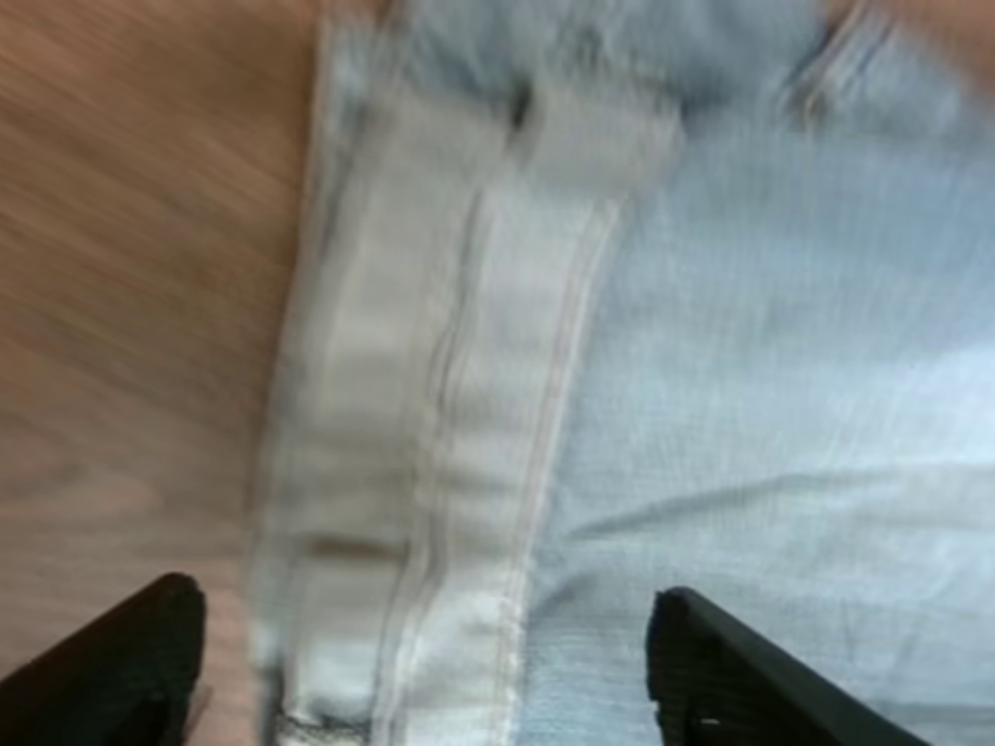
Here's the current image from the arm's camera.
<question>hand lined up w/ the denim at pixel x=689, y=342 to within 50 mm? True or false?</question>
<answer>false</answer>
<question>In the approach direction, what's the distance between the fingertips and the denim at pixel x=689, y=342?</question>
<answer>4.6 in</answer>
